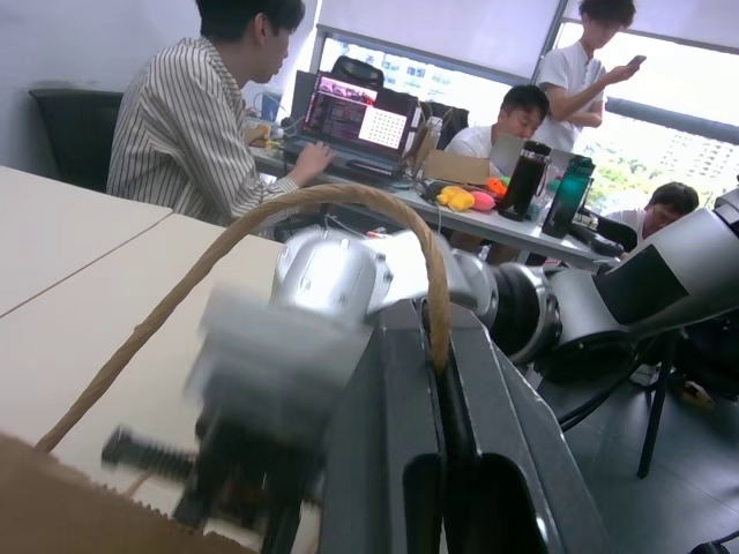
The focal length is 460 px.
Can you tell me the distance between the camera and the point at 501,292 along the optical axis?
0.952 ft

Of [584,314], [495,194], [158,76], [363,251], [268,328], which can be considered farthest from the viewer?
[495,194]

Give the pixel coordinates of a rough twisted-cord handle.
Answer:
(249,225)

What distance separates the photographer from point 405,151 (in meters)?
1.459

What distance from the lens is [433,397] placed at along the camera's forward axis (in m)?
0.063

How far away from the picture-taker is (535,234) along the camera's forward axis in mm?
1196

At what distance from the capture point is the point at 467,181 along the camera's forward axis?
1360mm

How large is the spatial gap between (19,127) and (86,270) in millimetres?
659

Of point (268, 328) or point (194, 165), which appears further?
point (194, 165)

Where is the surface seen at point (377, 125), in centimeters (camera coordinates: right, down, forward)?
(3.7, -49.8, 146.1)

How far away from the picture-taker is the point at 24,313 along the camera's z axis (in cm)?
38.7

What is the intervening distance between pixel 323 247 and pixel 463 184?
1.238 m

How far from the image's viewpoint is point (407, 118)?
144.2 centimetres

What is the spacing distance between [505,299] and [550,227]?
105.7cm

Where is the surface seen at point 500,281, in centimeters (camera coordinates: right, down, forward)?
(8.8, 0.1, 29.5)

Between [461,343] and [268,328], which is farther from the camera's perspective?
[268,328]

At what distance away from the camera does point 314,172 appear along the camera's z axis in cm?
117.5

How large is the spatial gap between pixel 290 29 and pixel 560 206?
82.5 cm
